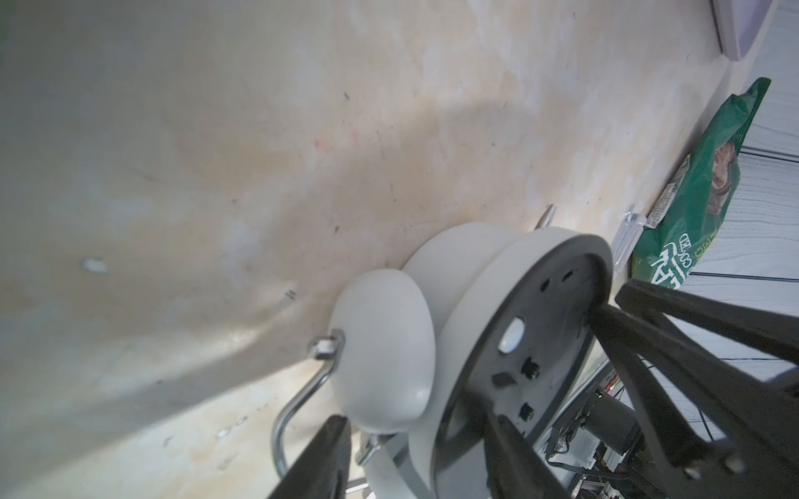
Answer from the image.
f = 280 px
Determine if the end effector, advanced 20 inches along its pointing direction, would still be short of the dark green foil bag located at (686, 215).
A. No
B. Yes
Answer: A.
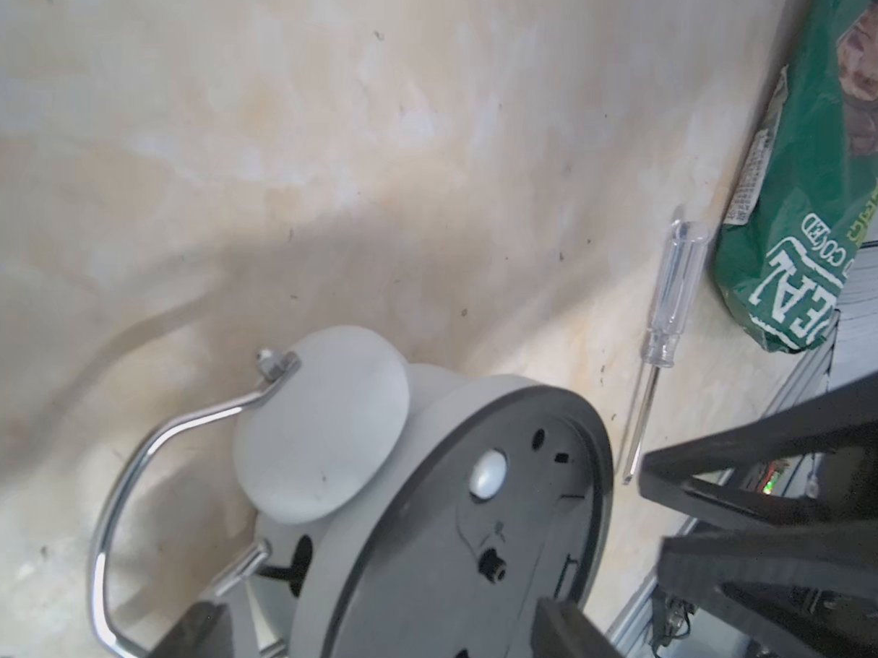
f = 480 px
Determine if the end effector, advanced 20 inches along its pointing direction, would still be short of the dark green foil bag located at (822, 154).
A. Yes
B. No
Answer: B.
